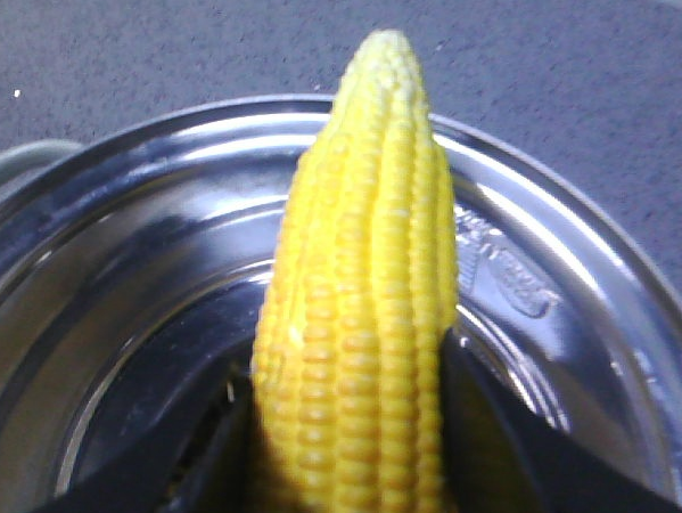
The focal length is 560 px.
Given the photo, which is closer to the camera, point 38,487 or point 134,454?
point 134,454

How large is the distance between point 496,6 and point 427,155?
363mm

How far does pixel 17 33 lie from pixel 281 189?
14.65 inches

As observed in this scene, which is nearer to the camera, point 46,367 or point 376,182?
point 376,182

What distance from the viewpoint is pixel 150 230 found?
0.680ft

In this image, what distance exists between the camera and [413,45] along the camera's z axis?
0.414 meters

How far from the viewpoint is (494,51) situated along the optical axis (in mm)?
402

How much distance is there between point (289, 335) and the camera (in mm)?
100

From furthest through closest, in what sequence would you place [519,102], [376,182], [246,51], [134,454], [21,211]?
[246,51], [519,102], [21,211], [376,182], [134,454]

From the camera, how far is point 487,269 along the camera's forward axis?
0.642 feet

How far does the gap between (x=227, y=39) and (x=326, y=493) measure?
40.8cm

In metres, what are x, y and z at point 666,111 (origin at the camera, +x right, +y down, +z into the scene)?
(0.207, -0.093, 0.362)

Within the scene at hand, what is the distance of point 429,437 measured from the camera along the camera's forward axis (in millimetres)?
82

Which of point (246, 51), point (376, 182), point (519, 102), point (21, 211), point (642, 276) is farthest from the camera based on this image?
point (246, 51)

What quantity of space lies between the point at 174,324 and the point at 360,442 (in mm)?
150

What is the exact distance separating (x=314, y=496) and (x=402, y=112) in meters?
0.081

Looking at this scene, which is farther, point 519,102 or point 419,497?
point 519,102

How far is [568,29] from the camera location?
1.343ft

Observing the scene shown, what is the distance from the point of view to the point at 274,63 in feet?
1.354

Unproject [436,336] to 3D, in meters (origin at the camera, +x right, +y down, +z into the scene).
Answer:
(0.018, 0.015, 0.104)

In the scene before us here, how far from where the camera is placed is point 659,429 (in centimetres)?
14.1

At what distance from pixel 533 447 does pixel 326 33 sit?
0.405m

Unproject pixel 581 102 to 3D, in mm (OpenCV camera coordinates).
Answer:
(158, -101, 371)
